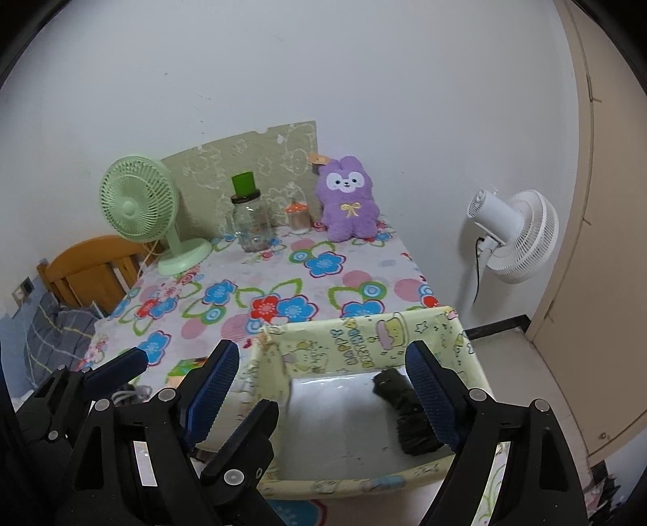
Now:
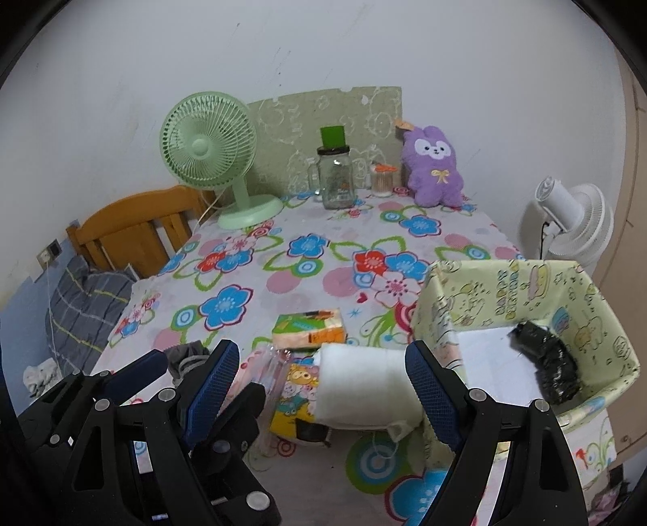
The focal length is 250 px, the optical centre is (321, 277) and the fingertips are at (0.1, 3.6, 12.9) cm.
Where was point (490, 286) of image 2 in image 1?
[327, 343]
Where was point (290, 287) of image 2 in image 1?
[197, 333]
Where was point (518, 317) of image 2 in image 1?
[379, 365]
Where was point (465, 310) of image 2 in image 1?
[310, 362]
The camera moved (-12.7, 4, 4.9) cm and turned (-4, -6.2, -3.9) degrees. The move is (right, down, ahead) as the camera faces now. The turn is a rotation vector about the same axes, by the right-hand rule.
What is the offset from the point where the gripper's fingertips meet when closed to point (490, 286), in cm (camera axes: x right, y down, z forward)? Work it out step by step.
Match in image 1: (327, 343)
Lens distortion: too large to triangulate
Estimated depth ≈ 19.0 cm
Right of the camera ≈ 15.4 cm
Down from the camera ≈ 0.8 cm
From the fingertips = (right, down, depth) − fingertips = (15.4, 0.8, 19.0) − (0.1, 3.6, 12.9) = (15.3, -2.8, 6.1) cm
If I closed now, would that point be between the fingertips? no
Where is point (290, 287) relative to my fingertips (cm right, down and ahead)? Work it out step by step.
Match in image 1: (197, 333)
Lens distortion: too large to triangulate
Estimated depth ≈ 35.0 cm
Right of the camera = (x − centre x) × depth / focal length = (290 − 321) × 35.0 / 250 = -4.3 cm
Down from the camera = (y − centre y) × depth / focal length = (287 − 277) × 35.0 / 250 = 1.4 cm
From the fingertips = (right, down, depth) − fingertips = (-4.3, 1.4, 35.0) − (0.1, 3.6, 12.9) = (-4.4, -2.2, 22.1) cm
If I closed now, would that point be between the fingertips? no
